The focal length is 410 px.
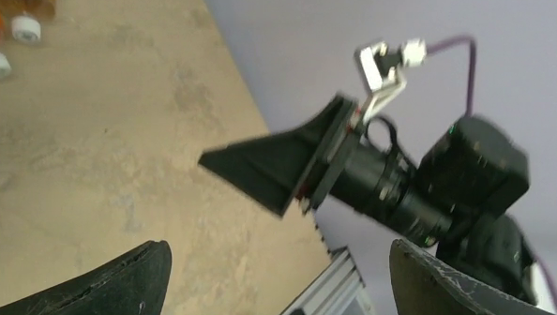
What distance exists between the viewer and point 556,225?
0.594m

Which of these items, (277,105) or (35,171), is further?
(277,105)

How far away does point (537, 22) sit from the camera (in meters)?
0.541

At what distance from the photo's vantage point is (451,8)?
1.976 feet

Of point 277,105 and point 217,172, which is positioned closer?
point 217,172

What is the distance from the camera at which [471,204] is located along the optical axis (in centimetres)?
29.8

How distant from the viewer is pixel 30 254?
469 millimetres

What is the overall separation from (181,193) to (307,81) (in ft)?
1.085

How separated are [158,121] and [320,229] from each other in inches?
16.67

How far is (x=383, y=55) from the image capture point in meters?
0.326

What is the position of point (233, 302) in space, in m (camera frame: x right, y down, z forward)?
(-0.070, 0.230, 0.632)

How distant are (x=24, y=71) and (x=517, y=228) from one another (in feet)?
1.969

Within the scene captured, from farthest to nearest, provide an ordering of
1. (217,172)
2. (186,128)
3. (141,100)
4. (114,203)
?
1. (186,128)
2. (141,100)
3. (114,203)
4. (217,172)

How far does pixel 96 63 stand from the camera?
0.617 m

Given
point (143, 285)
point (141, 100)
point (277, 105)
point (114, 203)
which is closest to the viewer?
point (143, 285)

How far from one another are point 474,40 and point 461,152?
396 mm

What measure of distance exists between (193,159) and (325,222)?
1.117ft

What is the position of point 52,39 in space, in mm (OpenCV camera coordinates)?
(-312, -162, 583)

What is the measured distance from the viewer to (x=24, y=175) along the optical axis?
0.496m

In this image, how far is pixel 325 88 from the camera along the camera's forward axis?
2.537 ft

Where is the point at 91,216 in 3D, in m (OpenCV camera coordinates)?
(-0.243, 0.077, 0.532)

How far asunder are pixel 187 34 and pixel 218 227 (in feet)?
1.194

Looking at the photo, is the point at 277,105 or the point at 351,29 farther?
the point at 277,105
